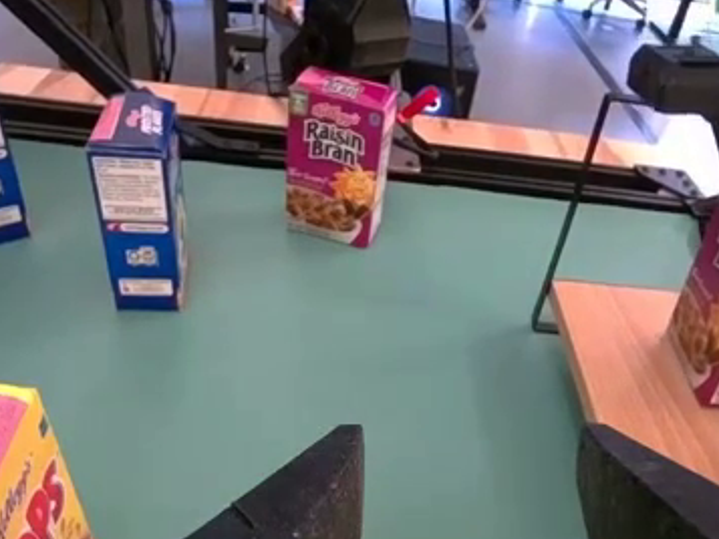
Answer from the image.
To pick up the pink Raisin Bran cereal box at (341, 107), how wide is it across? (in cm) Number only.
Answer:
7.8
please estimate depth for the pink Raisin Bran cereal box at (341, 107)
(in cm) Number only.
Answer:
47.3
